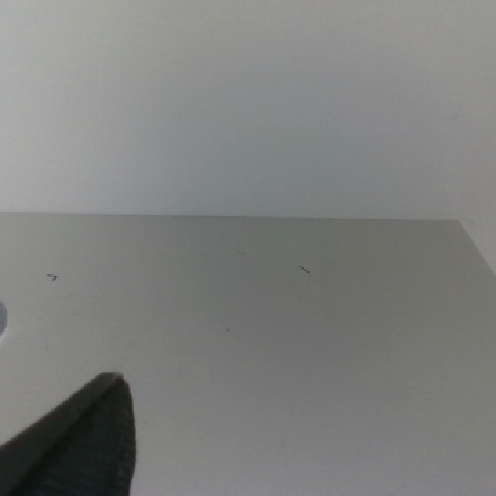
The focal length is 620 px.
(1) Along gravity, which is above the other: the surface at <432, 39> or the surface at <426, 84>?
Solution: Of the surface at <432, 39> and the surface at <426, 84>, the surface at <432, 39> is higher.
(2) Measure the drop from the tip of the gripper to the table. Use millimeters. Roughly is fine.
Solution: The tool tip's height over the table is 169 millimetres.
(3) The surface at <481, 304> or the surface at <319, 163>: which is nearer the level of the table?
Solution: Of the surface at <481, 304> and the surface at <319, 163>, the surface at <481, 304> is lower.
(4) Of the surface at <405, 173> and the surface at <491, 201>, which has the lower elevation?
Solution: Of the surface at <405, 173> and the surface at <491, 201>, the surface at <491, 201> is lower.
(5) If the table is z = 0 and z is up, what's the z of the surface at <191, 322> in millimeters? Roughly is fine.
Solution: Measured up from the table, the surface at <191, 322> is at 0 millimetres.
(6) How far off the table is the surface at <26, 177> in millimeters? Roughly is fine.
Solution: The surface at <26, 177> is 40 millimetres above the table.
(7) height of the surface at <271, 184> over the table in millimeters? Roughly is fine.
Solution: Measured up from the table, the surface at <271, 184> is at 39 millimetres.
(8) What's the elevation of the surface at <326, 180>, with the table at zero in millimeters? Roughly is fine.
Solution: Relative to the table, the height of the surface at <326, 180> is 44 millimetres.
